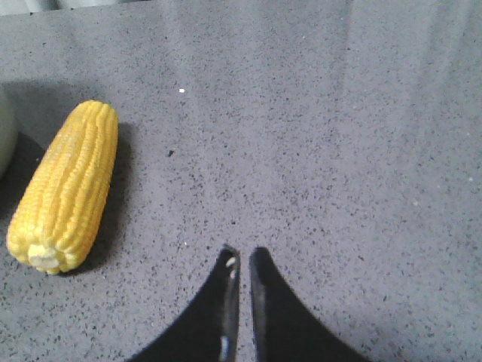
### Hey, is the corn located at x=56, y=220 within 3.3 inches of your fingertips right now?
No.

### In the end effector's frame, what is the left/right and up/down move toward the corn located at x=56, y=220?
Left: 4.3 inches and down: 1.3 inches.

